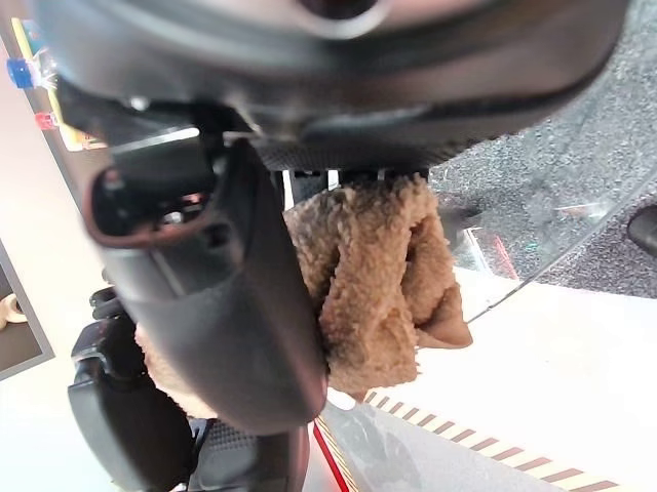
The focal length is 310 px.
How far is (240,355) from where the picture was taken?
0.07 m

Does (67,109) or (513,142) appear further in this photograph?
(513,142)

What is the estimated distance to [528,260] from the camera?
655 millimetres

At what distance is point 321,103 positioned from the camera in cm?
5.3

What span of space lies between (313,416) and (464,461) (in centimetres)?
124.9

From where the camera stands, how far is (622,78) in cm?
45.8

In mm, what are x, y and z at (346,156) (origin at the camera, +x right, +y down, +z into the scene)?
(5, -24, 75)

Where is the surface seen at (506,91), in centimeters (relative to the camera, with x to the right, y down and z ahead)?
(2.9, -2.7, 5.0)

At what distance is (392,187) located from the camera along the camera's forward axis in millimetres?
91

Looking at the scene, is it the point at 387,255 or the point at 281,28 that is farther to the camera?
the point at 387,255

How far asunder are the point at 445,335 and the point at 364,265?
0.114ft

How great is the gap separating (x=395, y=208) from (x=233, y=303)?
54 millimetres

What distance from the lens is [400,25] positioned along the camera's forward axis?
4.2 centimetres

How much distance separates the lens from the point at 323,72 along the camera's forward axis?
47 millimetres

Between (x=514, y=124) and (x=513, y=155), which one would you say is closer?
(x=514, y=124)

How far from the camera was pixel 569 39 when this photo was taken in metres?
0.04

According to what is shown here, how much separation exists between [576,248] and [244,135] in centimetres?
70.9

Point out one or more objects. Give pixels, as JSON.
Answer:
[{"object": "cloth", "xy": [375, 283]}]
